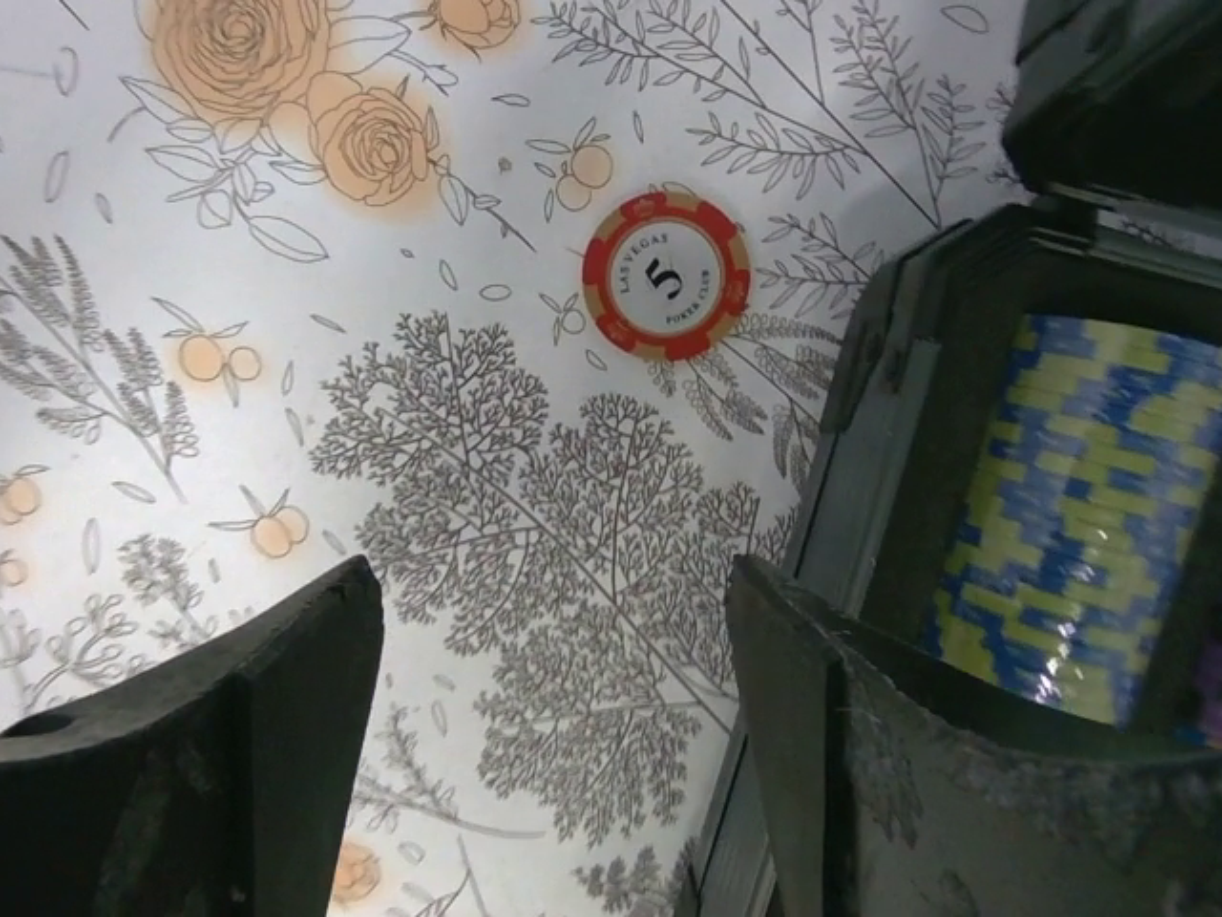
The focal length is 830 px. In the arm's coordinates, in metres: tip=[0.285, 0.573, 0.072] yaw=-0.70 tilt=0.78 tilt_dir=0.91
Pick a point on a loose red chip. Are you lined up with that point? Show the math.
Loose red chip: at (667, 272)
Where the gripper would land if lowered vertically: (563, 519)
Error right in the picture ≈ 0.024 m
Error up in the picture ≈ 0.060 m
Picture right, in the arm's axes = (cos(yaw), sin(yaw)) = (cos(-0.70), sin(-0.70)) = (0.765, -0.644)
Picture up, in the arm's axes = (-sin(yaw), cos(yaw)) = (0.644, 0.765)
Move = error right × picture right + error up × picture up = 0.024 × (0.765, -0.644) + 0.060 × (0.644, 0.765) = (0.057, 0.030) m
Goal = tip + move = (0.285, 0.573) + (0.057, 0.030) = (0.342, 0.603) m
Length of the move = √(0.057² + 0.030²) = 0.064 m
Lined up (within 0.02 m)? 0.064 ≥ 0.02, so no
